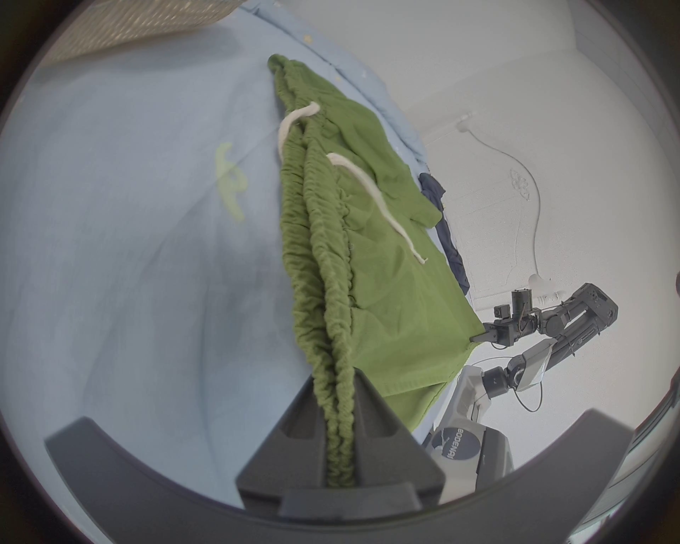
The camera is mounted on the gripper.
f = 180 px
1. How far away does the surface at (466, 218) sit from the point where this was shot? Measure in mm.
1023 mm
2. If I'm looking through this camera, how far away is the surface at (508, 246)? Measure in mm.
846 mm
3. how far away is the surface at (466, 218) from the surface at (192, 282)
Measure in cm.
135.0 cm
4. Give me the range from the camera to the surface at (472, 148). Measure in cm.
96.6 cm
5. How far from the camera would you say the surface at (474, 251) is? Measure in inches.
38.9 in
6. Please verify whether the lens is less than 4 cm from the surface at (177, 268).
no
